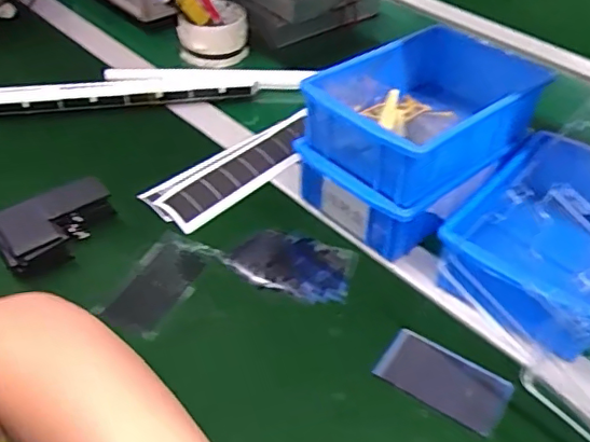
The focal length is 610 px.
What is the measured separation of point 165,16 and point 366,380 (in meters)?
0.592

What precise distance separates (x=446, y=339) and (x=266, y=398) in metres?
0.150

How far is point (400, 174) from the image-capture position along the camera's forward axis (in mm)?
489

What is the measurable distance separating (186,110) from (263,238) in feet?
0.727

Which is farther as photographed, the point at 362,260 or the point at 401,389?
the point at 362,260

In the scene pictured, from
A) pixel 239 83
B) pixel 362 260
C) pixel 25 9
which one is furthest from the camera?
pixel 25 9

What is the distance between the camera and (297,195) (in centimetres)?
59.5

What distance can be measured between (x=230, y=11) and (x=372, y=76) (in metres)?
0.264

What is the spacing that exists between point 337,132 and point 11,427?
319mm

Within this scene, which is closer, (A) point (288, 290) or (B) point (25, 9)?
(A) point (288, 290)

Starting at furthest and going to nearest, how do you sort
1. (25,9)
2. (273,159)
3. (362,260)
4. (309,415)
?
(25,9), (273,159), (362,260), (309,415)

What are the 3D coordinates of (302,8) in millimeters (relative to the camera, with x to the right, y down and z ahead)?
(10, -280, 803)

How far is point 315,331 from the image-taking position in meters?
0.477

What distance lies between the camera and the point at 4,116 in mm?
671

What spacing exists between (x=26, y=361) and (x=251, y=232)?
283 mm

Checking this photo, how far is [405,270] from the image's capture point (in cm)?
53.2

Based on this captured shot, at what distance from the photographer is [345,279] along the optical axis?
530mm

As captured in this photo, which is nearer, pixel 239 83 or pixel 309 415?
pixel 309 415

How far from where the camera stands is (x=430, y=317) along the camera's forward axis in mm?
496

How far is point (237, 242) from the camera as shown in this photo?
1.804 ft

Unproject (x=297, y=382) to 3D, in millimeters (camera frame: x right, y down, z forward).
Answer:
(2, 117, 443)

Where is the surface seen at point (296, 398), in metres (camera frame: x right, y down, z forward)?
(0.001, 0.126, 0.434)

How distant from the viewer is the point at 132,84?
689mm
